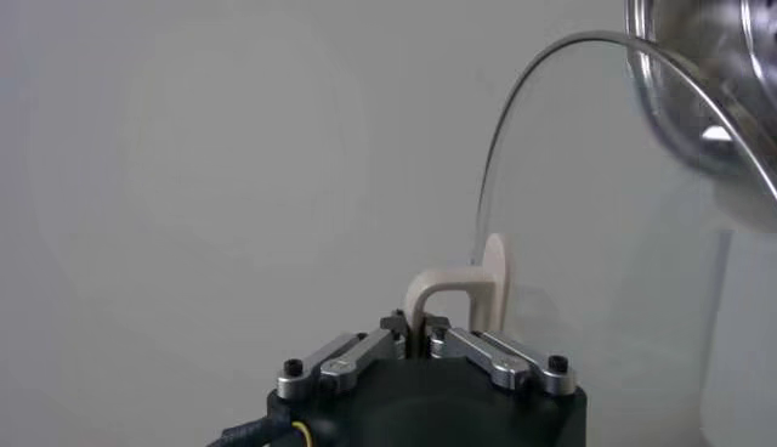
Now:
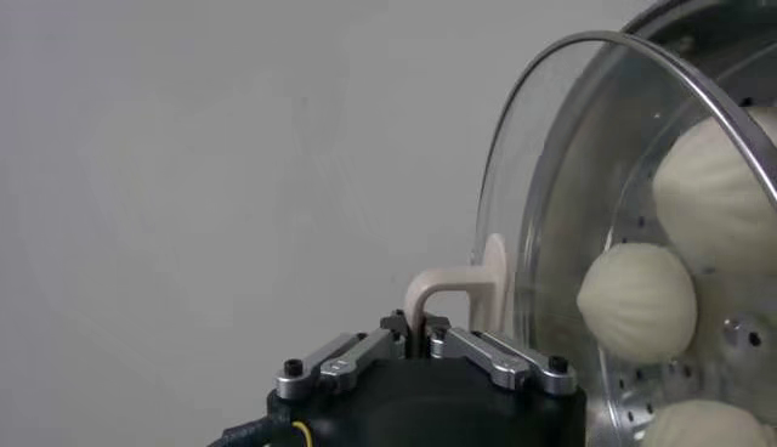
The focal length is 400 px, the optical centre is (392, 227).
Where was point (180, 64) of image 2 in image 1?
out of view
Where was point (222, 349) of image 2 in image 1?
[320, 170]
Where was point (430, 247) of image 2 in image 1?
[517, 31]
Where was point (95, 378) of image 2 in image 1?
[216, 210]
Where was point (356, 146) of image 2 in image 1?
out of view
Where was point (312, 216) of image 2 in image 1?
[389, 18]
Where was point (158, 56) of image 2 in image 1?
out of view
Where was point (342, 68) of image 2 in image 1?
out of view
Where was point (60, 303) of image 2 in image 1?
[178, 144]
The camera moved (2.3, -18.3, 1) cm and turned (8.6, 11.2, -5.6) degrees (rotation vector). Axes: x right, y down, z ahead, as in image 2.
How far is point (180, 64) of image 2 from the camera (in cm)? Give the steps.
Same point in image 1: out of view, so can't triangulate
Depth ≈ 51.8 cm
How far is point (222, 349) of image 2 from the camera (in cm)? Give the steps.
Same point in image 1: (320, 170)
Lens distortion: small
With the camera's turn undone = (320, 170) rotated by (-8.6, -11.2, 5.6) degrees = (240, 218)
Shift in y = 218 - 349 = -131 px
Pixels from centre = 218 - 227 = -9 px
Depth = (focal length × move down - pixels from centre × move ahead) / shift = (400 × (-18.3) - (-9) × 1) / (-131) = (-7320 - (-9)) / (-131) = -7311 / (-131) = 55.8 cm
